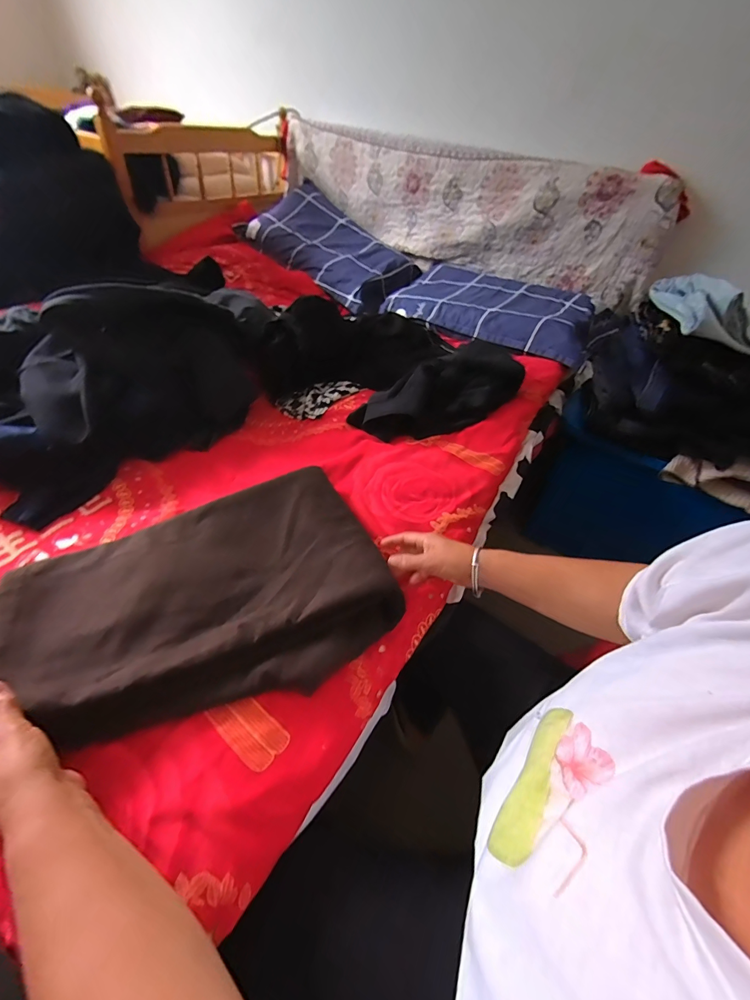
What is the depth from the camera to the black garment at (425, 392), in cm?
82.9
